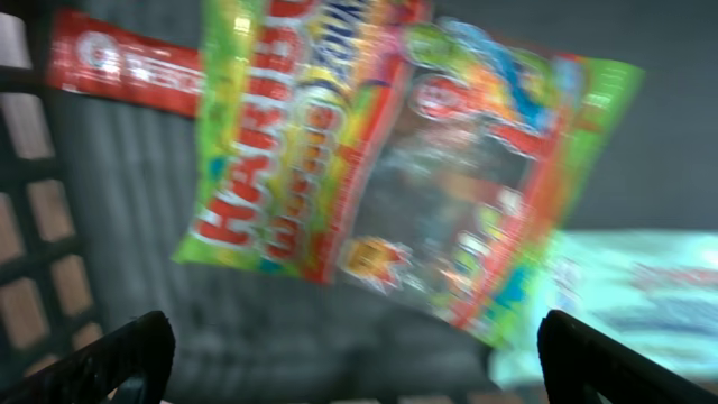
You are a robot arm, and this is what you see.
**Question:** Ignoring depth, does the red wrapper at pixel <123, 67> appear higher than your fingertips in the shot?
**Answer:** yes

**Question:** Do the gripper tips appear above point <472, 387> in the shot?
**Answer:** yes

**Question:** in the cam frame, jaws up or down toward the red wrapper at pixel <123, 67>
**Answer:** up

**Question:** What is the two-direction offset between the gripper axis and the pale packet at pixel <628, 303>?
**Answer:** 13.2 centimetres right / 4.9 centimetres down

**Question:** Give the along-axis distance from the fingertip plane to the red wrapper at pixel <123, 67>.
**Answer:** 9.9 centimetres

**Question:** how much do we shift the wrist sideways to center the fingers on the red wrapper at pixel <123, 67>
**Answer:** 10.4 centimetres left

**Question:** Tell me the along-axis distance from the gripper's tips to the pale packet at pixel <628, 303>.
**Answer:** 6.6 centimetres

